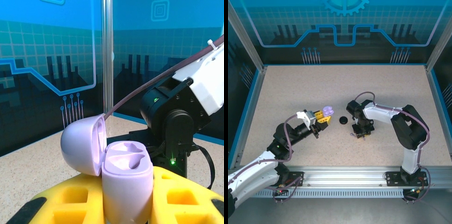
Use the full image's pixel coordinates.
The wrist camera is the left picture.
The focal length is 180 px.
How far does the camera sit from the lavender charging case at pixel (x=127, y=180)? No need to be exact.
6 cm
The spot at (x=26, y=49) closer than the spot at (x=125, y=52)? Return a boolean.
true
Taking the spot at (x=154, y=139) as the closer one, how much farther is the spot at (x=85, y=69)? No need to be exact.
60 cm
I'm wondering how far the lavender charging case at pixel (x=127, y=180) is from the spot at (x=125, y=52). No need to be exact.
85 cm
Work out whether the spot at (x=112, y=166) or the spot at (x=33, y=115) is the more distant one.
the spot at (x=33, y=115)
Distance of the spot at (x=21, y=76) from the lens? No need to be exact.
62 cm
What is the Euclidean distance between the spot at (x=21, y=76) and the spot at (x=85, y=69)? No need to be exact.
29 cm
